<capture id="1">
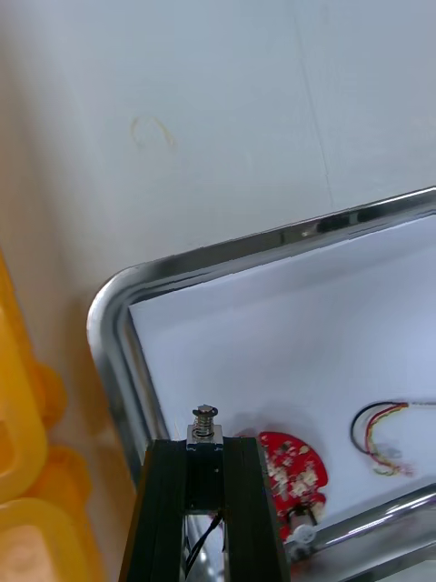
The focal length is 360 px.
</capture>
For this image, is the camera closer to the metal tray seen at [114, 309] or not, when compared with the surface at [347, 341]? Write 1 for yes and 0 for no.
1

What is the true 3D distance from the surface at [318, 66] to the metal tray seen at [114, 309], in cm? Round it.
22

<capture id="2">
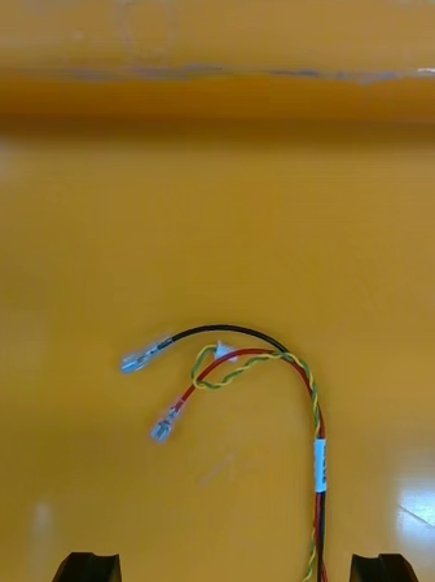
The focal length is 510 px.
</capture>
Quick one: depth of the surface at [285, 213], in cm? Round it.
18

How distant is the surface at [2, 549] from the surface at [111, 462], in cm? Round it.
7

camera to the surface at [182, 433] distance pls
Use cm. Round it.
20

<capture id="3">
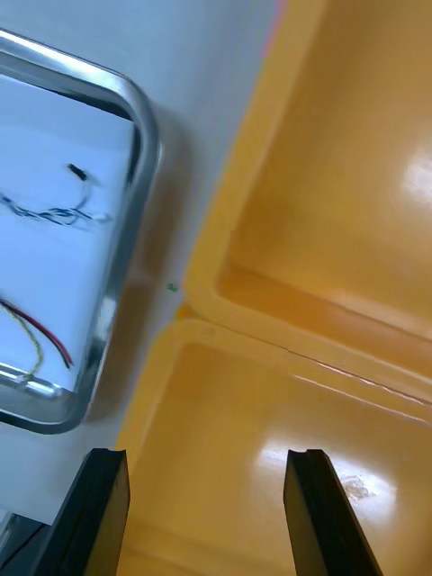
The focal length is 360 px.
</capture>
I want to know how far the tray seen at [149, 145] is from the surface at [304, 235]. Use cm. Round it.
12

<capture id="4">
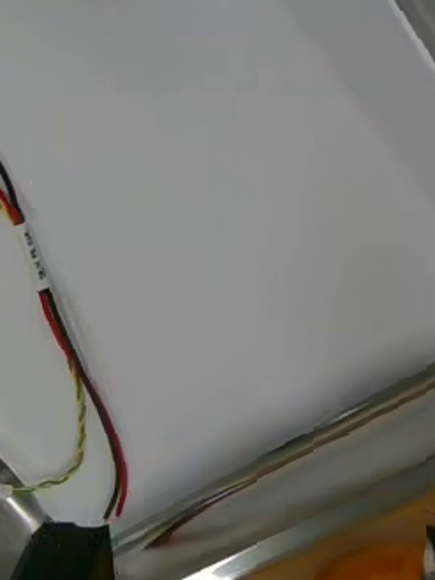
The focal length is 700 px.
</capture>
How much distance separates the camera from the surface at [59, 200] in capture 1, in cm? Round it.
23

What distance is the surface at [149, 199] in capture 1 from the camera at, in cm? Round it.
24

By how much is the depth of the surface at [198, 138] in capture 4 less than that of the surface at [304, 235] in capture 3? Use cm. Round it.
3

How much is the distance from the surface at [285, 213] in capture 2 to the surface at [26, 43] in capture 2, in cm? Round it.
10

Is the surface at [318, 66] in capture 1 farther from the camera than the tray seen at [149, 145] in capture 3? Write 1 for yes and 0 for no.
1

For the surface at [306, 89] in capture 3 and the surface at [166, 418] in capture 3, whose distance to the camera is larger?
surface at [166, 418] in capture 3

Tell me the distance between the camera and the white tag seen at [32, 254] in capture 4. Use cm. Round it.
24

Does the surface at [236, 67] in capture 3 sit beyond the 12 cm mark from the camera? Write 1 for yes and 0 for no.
1

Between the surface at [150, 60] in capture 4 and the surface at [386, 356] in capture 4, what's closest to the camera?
surface at [150, 60] in capture 4

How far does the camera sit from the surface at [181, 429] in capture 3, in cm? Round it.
30

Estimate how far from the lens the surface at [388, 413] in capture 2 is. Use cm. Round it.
19

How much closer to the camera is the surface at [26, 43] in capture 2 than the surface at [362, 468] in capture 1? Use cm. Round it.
17

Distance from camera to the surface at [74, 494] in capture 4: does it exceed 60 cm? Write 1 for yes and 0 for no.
0

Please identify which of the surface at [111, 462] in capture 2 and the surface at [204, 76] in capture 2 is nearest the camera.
surface at [204, 76] in capture 2

